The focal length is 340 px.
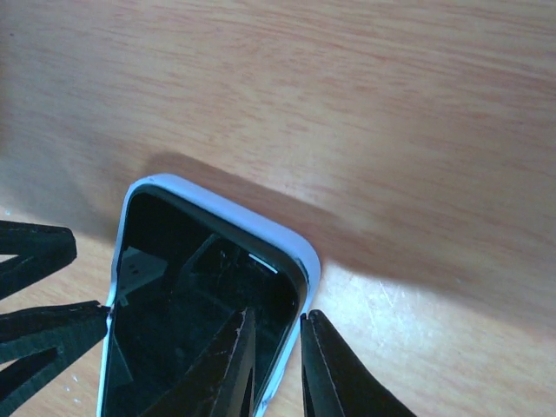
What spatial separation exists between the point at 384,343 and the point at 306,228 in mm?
47

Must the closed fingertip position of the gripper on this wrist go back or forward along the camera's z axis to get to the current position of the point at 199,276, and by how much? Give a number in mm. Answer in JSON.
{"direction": "forward", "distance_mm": 20}

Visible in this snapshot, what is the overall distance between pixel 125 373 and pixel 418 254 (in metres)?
0.129

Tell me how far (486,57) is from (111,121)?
0.124 metres

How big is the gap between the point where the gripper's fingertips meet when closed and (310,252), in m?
0.026

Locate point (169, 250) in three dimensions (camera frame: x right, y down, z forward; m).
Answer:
(-0.037, 0.015, 0.118)

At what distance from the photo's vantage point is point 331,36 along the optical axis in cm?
9.4

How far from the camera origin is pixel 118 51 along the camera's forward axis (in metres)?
0.121

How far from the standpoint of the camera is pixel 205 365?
63 millimetres

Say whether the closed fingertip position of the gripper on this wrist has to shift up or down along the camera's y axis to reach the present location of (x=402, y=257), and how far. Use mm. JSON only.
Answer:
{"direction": "up", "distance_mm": 18}

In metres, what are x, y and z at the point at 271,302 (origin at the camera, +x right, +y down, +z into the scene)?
(-0.001, 0.030, 0.104)

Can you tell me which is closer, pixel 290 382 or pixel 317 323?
pixel 317 323

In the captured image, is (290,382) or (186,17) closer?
(186,17)

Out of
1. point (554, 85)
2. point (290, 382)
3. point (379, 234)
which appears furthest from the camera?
point (290, 382)

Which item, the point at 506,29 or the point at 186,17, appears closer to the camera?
the point at 506,29

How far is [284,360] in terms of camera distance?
0.384 ft

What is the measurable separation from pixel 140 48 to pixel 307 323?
0.105m

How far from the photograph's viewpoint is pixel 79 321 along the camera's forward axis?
0.359 feet

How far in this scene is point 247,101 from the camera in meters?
0.108

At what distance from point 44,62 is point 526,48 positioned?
162 mm

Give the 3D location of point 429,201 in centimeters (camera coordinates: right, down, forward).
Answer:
(4.4, -0.1, 9.6)

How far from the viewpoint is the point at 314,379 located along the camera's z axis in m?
0.076

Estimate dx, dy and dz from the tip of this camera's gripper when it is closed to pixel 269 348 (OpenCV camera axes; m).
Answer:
(-0.002, 0.012, 0.015)

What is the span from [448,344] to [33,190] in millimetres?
184

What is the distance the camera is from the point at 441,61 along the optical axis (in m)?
0.086

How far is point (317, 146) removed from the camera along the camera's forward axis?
0.104 meters

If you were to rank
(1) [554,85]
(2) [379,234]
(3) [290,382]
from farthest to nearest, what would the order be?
(3) [290,382] > (2) [379,234] > (1) [554,85]
